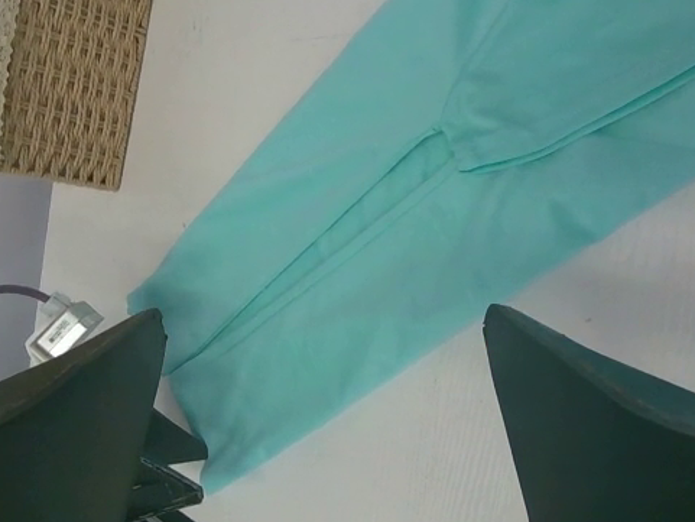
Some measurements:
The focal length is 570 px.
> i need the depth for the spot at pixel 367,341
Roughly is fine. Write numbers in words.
Forty-one centimetres
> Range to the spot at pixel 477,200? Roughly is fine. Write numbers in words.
Thirty-seven centimetres
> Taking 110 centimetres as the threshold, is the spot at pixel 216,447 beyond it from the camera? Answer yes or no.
No
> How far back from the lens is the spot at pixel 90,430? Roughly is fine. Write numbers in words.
Ten centimetres
